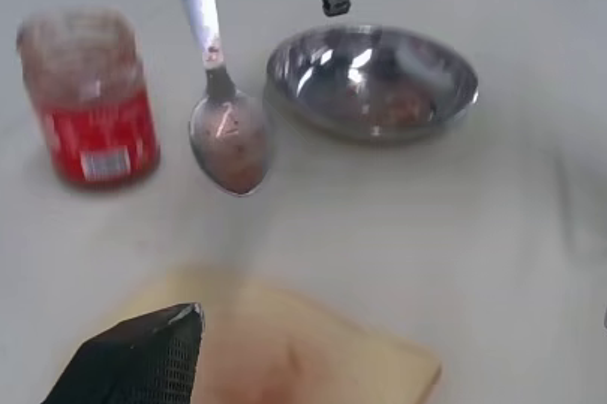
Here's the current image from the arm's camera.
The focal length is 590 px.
- How broad is the jam?
- 5.5 cm
